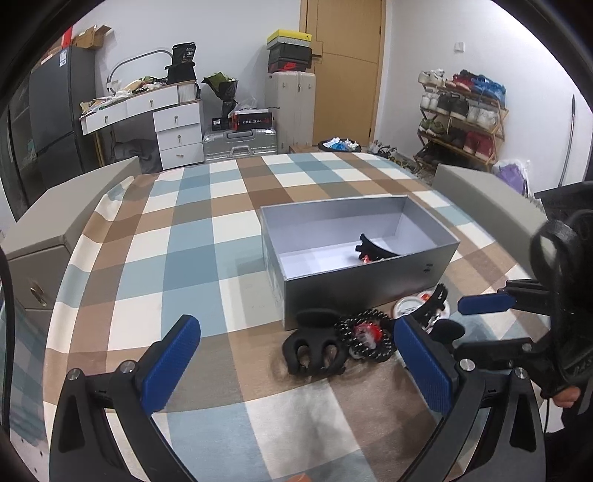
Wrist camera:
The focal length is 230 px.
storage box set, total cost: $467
### Depth reading at the grey open box at column 371, row 282, in cm? Number only.
17.1

### distance camera point column 133, row 331
I need it in cm. Number only.
16.8

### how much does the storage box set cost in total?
$467

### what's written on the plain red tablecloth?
it's not plain red, it's checkered in blue, brown and white

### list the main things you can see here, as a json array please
["table with cloth", "open box", "black hair claw clip", "gripper fingers", "shoes on a rack", "wooden door", "white drawers", "silver case"]

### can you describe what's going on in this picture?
a gripper with blue pads is reaching over a table covered in a checkered cloth, where an open box sits with some hair accessories in and around it. another gripper is coming in from the right. behind the table there's a room with a desk, a door and a rack full of shoes.

### How much farther from the camera is point column 171, row 133 than point column 171, row 407, in cm? Number only.
114.7

### What's the distance from my viewpoint to point column 105, row 232, in cm? Number only.
27.9

